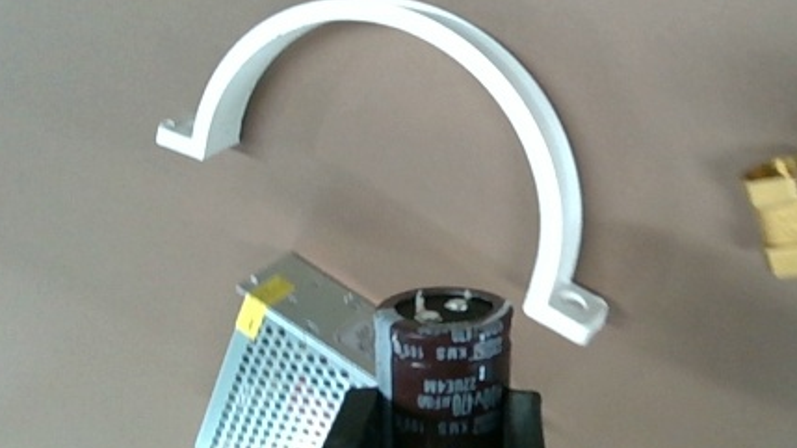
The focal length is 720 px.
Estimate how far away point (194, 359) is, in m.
0.372
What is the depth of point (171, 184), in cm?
34.1
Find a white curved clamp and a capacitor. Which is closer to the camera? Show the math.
White curved clamp: at (509, 86), depth ≈ 24.2 cm
Capacitor: at (448, 400), depth ≈ 14.4 cm
Compare the depths: 14.4 < 24.2
Closer to the camera: capacitor
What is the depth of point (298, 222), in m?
0.321
